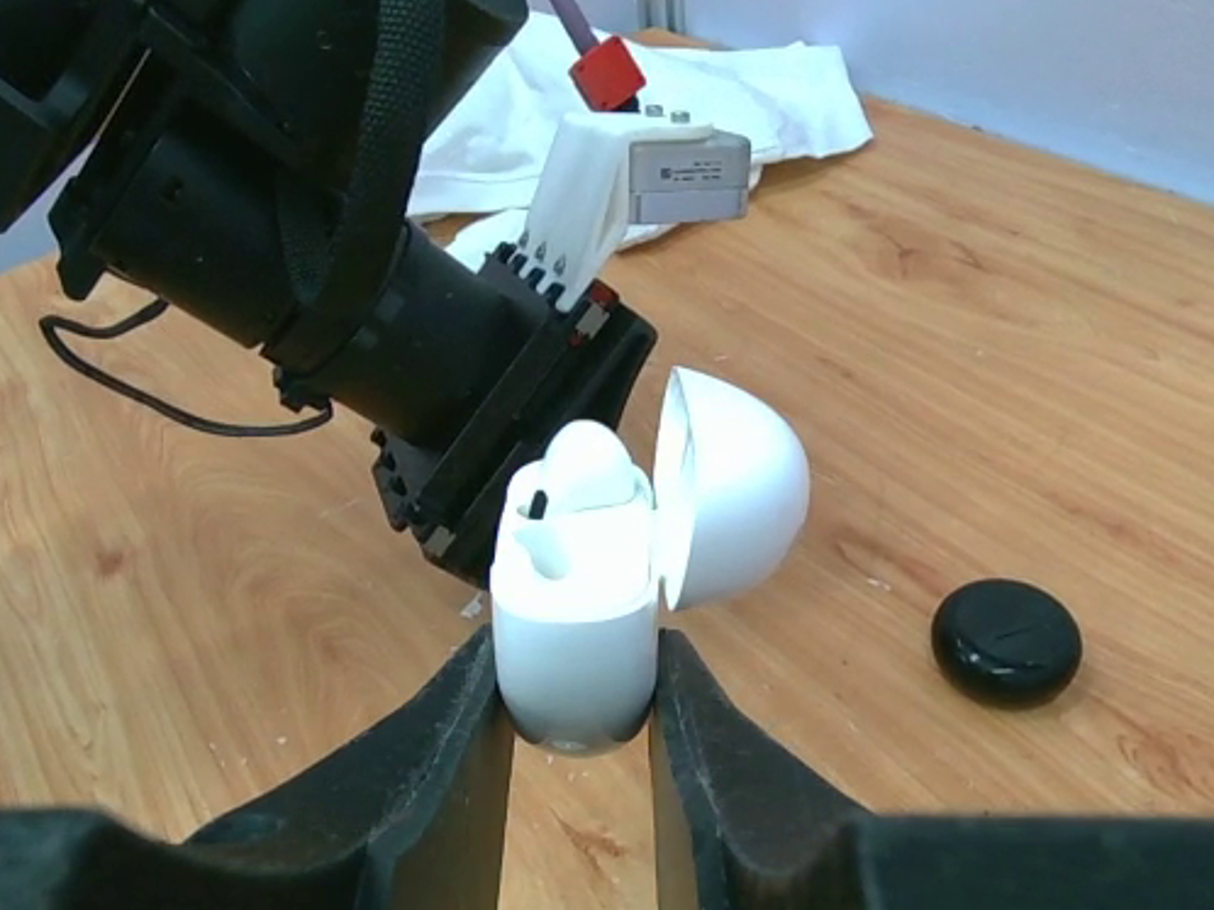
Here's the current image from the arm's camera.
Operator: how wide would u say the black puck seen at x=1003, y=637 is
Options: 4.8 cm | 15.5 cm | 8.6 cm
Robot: 4.8 cm
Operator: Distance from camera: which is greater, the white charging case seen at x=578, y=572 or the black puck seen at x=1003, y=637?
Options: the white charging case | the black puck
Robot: the black puck
